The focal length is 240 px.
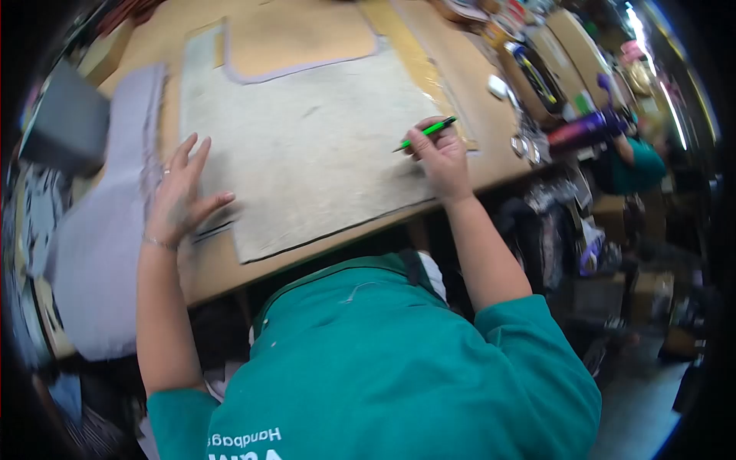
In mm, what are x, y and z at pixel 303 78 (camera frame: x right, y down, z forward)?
(-98, -245, 301)

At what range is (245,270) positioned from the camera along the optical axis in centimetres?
27.6

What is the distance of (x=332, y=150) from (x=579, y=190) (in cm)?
110.4

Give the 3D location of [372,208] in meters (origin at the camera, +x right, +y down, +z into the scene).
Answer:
(0.008, -0.034, 0.310)

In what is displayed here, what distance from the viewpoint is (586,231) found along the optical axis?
0.60 metres

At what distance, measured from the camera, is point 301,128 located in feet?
0.98

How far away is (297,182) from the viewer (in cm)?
29.4

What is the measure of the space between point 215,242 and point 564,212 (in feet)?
2.72

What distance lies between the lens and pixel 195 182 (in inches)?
8.43

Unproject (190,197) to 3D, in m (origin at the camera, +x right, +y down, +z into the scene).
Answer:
(-0.190, -0.040, 0.201)

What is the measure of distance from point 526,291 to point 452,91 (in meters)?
0.36

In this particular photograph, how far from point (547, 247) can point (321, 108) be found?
2.087 ft

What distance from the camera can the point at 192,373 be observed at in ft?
0.62

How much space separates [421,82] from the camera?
0.34 metres

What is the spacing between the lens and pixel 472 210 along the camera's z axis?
0.864ft

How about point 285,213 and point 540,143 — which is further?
point 540,143

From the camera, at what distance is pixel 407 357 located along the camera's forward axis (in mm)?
163

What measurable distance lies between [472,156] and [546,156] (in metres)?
0.24

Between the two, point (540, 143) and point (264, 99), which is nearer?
point (264, 99)

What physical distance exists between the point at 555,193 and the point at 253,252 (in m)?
0.67
